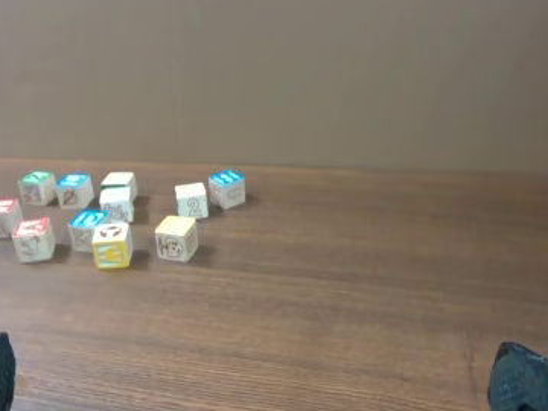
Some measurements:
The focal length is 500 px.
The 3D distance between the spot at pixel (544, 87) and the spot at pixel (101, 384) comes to 53 centimeters.
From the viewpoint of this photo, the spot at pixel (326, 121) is 61 centimeters away.
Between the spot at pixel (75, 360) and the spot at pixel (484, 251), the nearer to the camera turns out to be the spot at pixel (75, 360).
